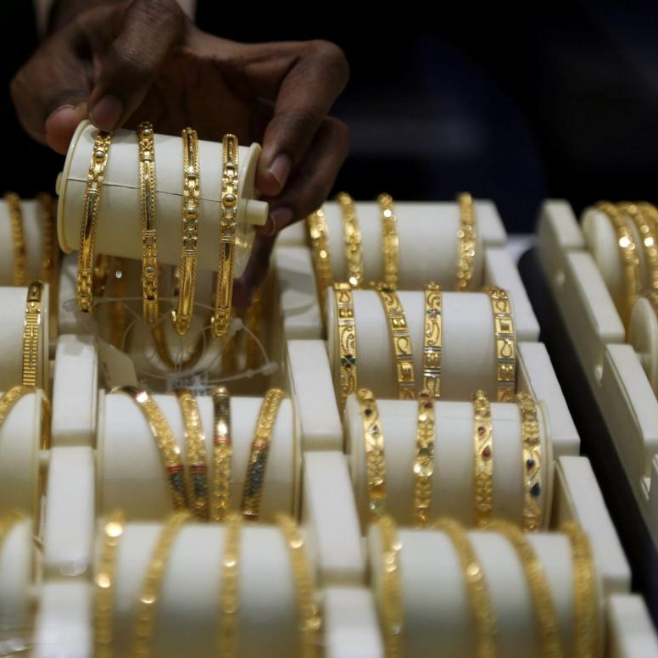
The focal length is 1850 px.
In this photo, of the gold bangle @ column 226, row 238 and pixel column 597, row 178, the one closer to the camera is the gold bangle @ column 226, row 238.
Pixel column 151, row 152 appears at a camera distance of 57 centimetres.
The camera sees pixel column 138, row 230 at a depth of 58 centimetres.
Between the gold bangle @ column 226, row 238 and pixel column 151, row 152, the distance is 4 centimetres.
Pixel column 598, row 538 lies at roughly 54 centimetres from the camera.
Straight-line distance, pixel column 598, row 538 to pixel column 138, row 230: 17 centimetres.
